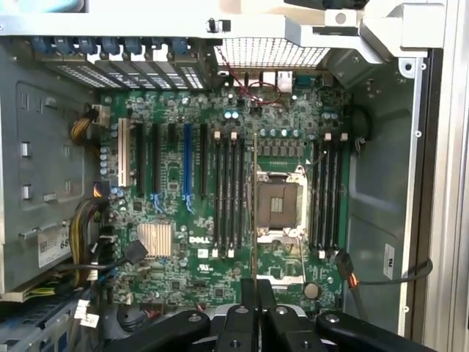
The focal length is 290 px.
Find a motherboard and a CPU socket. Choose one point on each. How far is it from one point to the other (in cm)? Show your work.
Motherboard: pixel (178, 149), depth ≈ 37.7 cm
CPU socket: pixel (282, 191), depth ≈ 37.5 cm
Gap across the image ≈ 14.6 cm
Depth gap = 37.7 - 37.5 = 0.2 cm
Total distance = √(gap across the image² + depth gap²) = √(14.6² + 0.2²) = 14.6 cm
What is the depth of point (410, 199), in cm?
22.3
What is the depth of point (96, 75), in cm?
31.0
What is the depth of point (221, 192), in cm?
37.7
